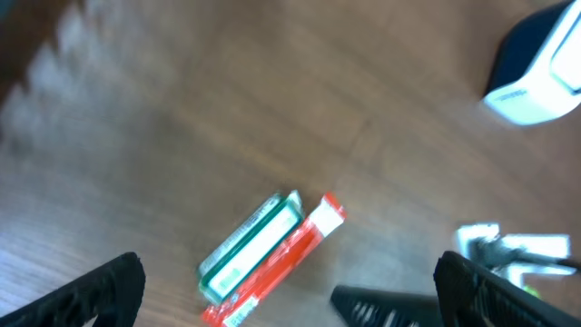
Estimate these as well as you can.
Looking at the green packet at pixel x=232, y=262 and the barcode at pixel x=249, y=307, the one closer to the robot's fingers is the green packet.
In the wrist camera view, aligning the jaws with the orange barcoded packet at pixel x=255, y=291 takes a move of 3.0 cm to the left and 13.8 cm down.
The orange barcoded packet at pixel x=255, y=291 lies ahead of the gripper tips, along the gripper axis, by 10.9 cm.
